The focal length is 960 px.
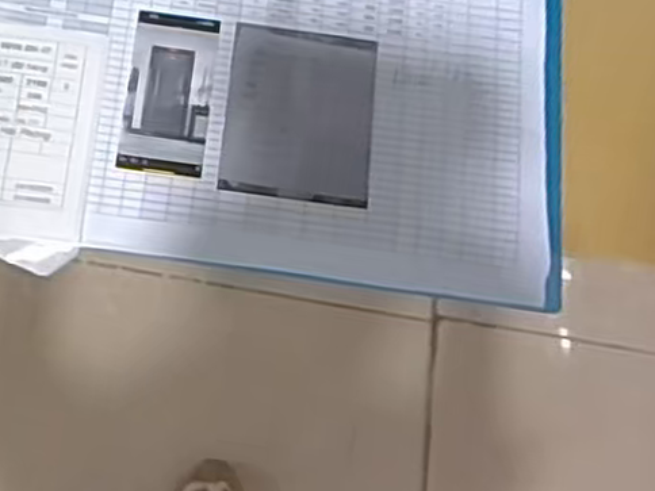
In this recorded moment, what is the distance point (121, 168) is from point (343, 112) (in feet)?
0.370

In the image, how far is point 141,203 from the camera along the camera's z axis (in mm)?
444

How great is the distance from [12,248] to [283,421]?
1.129m

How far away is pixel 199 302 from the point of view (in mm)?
1554

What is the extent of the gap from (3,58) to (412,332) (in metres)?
1.213

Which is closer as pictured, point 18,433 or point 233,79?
point 233,79

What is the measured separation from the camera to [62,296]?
4.989 ft

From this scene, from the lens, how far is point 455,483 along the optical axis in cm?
154.8

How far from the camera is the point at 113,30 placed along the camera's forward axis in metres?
0.462

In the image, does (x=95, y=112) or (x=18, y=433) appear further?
(x=18, y=433)

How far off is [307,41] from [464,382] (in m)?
1.175

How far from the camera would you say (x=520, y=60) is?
1.633 feet

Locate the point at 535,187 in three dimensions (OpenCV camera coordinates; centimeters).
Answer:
(9.8, -2.9, 48.3)

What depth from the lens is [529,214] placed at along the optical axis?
18.80 inches

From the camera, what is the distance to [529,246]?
47.3 cm

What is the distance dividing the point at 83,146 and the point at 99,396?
44.40 inches

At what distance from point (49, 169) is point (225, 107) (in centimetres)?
9.1

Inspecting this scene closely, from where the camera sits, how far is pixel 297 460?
1.507 metres

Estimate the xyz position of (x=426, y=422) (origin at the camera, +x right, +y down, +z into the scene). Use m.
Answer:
(0.149, 0.276, 1.570)

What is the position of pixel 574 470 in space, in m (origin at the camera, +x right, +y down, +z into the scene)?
(0.392, 0.362, 1.675)
